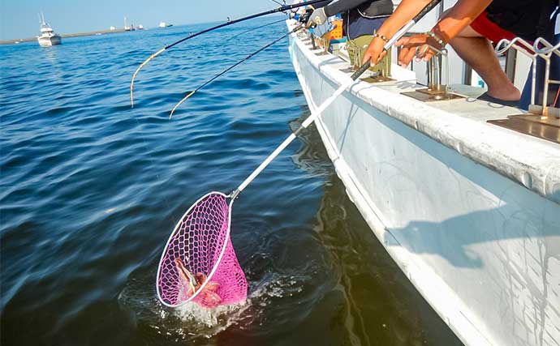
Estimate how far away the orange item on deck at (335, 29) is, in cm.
502.0
